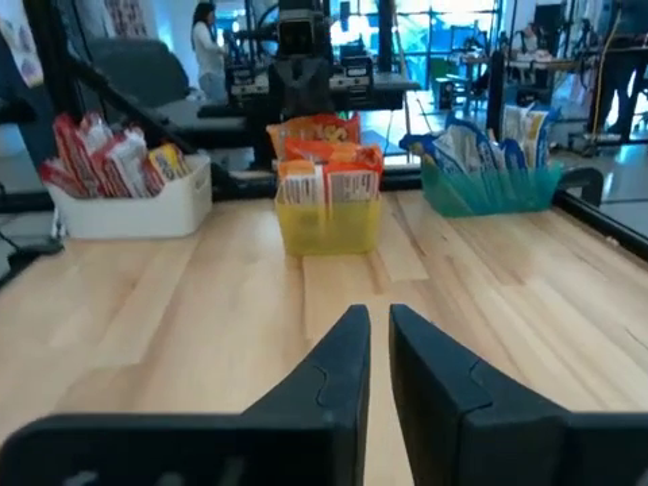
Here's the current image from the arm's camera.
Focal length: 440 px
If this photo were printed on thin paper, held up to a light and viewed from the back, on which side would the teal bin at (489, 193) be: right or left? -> left
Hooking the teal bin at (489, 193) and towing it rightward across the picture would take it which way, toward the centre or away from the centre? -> away from the centre
